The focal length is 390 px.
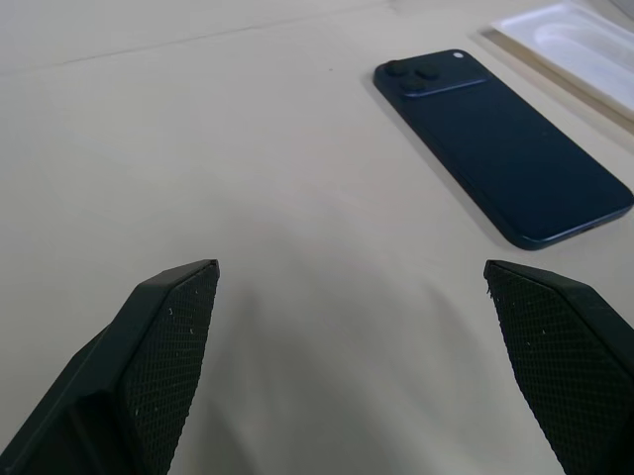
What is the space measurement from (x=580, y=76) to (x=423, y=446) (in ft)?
0.89

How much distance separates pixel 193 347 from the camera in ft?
0.27

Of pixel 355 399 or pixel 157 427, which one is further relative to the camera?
pixel 355 399

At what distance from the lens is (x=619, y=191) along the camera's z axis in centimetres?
19.4

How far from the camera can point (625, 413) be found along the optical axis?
0.06 metres

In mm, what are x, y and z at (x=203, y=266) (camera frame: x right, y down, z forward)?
(-28, 7, 96)

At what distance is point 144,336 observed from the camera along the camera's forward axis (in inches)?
2.45

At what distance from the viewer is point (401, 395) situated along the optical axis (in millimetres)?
126

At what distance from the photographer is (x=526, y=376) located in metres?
0.08

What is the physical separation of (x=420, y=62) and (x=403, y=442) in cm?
23.1

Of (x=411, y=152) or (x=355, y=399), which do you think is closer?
(x=355, y=399)

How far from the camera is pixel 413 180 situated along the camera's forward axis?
0.655 feet

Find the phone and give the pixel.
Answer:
[501, 144]

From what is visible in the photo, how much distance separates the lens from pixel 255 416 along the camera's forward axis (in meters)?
0.12

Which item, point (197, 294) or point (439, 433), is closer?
point (197, 294)

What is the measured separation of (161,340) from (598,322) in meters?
0.08

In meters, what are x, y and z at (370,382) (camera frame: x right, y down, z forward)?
(0.018, 0.048, 0.129)
